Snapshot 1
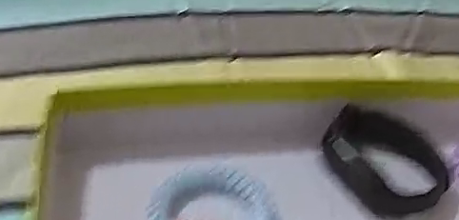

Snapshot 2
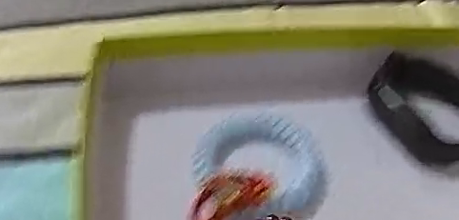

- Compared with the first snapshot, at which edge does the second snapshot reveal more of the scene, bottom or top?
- Bottom
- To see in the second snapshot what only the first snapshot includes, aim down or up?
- Up
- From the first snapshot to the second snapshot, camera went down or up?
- Down
